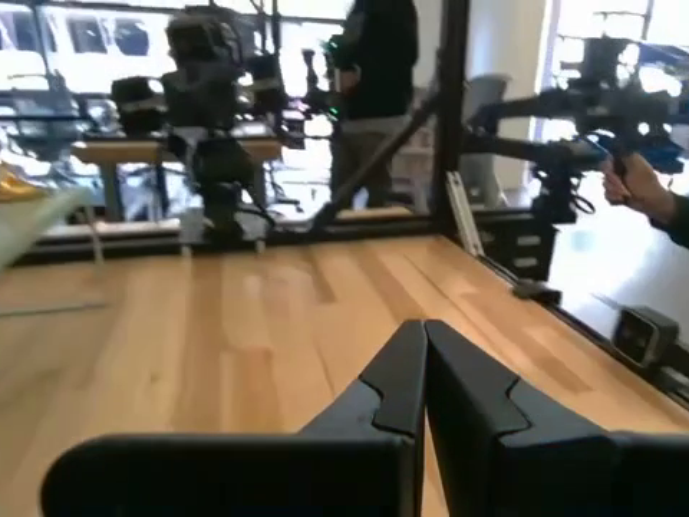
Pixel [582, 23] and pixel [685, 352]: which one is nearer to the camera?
pixel [685, 352]
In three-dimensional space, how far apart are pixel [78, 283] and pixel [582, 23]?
162.5 in
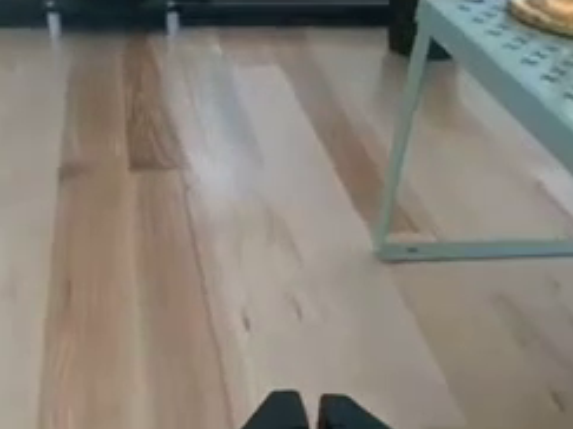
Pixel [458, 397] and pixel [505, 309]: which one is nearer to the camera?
pixel [458, 397]
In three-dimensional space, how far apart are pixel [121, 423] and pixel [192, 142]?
10.1 in
